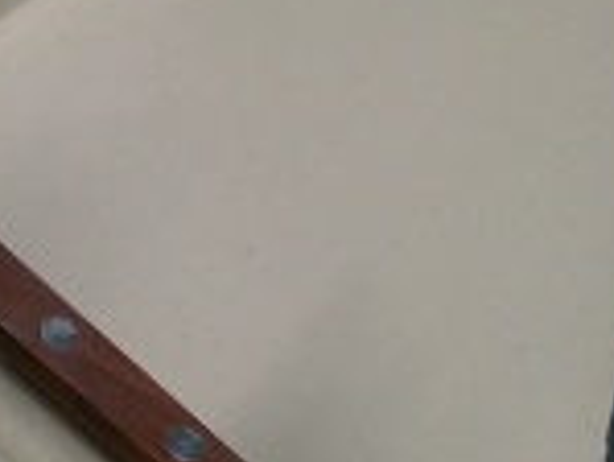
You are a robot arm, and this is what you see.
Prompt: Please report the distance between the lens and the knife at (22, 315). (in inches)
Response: Approx. 5.6 in.

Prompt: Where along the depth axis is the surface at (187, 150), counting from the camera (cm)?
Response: Approx. 18.9 cm.

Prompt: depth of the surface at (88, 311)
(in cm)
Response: Approx. 16.0 cm.

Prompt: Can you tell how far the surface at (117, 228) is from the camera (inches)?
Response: Approx. 6.8 in.

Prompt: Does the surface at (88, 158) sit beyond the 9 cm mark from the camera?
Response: Yes.

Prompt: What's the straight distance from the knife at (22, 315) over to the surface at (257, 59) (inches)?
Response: Approx. 3.7 in.

